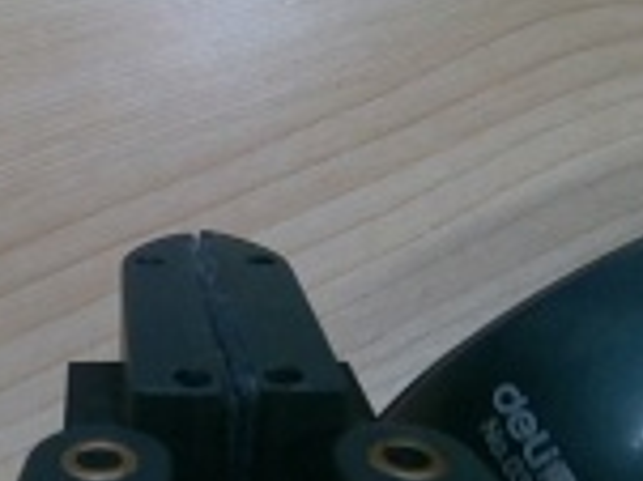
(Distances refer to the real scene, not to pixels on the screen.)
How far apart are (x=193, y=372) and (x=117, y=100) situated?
15.8cm

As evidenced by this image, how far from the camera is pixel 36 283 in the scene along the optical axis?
0.19m

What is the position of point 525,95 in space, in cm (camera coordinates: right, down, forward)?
(4.8, -3.6, 24.9)

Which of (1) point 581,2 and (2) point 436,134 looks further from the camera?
(1) point 581,2

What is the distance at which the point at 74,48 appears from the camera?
236 millimetres

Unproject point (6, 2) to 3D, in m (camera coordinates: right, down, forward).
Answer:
(-0.086, -0.066, 0.244)

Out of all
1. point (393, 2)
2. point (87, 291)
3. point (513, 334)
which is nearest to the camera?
point (513, 334)

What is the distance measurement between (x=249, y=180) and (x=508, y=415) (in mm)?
104

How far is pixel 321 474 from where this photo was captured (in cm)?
7.8

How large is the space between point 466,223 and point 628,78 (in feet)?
0.23

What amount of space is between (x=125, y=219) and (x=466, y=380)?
0.10 m

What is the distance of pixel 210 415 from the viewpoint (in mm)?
79

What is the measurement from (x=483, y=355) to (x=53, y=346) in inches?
3.66

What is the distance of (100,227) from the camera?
0.20 m

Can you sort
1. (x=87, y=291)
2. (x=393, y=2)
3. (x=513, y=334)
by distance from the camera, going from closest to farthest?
(x=513, y=334) → (x=87, y=291) → (x=393, y=2)

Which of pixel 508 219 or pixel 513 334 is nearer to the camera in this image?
pixel 513 334

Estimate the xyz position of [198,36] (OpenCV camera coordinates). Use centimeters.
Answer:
(-3.3, -5.4, 24.6)

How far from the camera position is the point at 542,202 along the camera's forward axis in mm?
228

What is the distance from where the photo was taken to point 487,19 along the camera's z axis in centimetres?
26.6

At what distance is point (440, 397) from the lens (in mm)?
122

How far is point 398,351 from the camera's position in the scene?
0.646ft

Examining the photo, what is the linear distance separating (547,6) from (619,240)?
3.15 inches

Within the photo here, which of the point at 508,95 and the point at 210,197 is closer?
the point at 210,197
